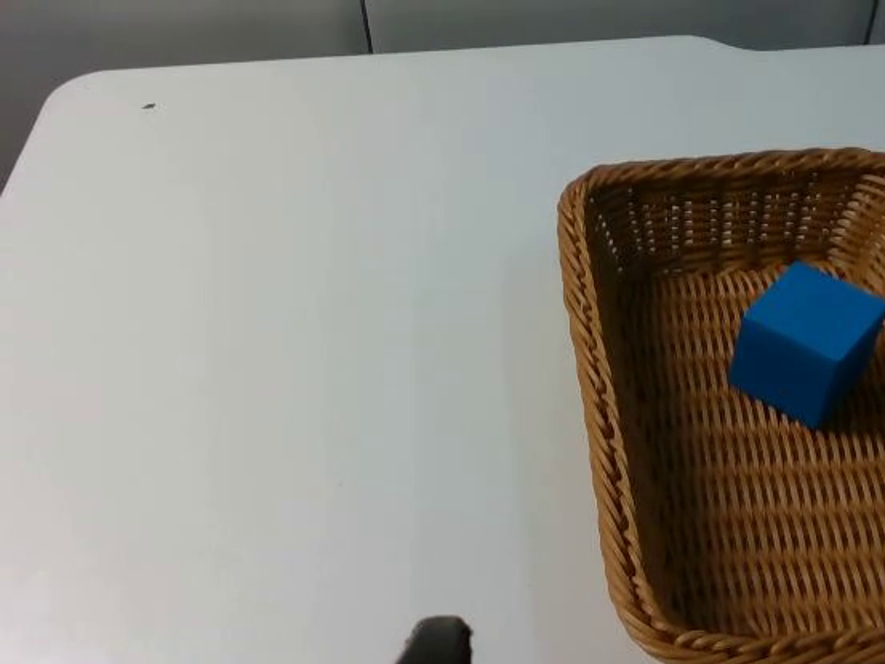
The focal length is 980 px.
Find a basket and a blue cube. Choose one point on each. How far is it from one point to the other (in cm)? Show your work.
Basket: at (602, 400), depth ≈ 43.9 cm
Blue cube: at (808, 343), depth ≈ 45.8 cm
Difference in the image plane ≈ 10.1 cm
Depth difference = 45.8 - 43.9 = 1.9 cm
Straight-line distance = √(difference in the image plane² + depth difference²) = √(10.1² + 1.9²) = 10.3 cm
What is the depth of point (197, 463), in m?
0.507
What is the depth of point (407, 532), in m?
0.474
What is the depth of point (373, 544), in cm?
47.0
